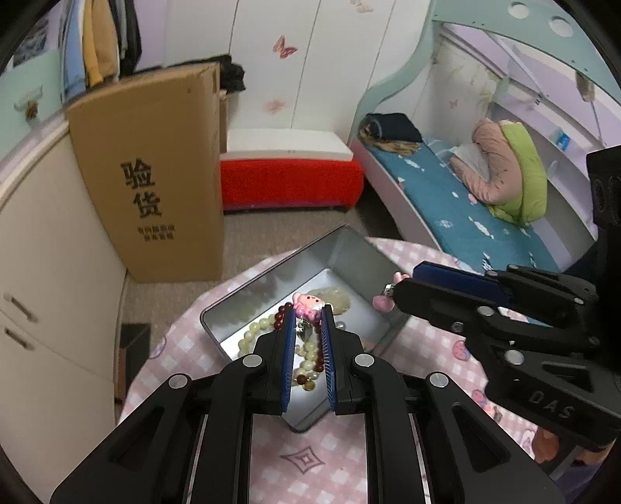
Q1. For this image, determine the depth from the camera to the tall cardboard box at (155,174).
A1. 57.3 centimetres.

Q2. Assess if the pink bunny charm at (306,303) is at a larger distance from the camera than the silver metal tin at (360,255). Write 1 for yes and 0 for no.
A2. 0

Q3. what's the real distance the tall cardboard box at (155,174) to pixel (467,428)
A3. 77.9 centimetres.

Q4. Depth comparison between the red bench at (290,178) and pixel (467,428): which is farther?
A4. The red bench at (290,178).

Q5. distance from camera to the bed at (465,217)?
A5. 94.9 centimetres.

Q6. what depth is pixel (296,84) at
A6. 105.6 centimetres.

